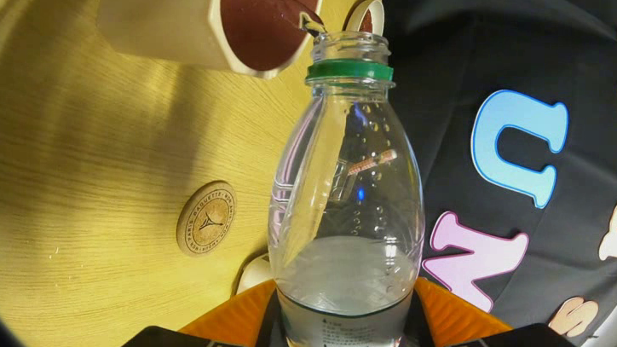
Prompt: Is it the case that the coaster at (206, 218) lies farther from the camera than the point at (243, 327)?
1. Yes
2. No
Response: 1.

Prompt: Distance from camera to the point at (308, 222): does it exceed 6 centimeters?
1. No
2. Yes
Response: 2.

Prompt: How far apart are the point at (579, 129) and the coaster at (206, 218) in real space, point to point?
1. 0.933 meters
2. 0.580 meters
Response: 1.

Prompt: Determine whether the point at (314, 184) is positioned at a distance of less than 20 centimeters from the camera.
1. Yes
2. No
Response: 1.

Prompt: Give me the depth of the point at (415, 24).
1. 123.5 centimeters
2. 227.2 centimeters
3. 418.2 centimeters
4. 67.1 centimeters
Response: 4.

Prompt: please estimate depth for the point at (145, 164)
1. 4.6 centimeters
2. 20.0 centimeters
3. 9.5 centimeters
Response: 2.

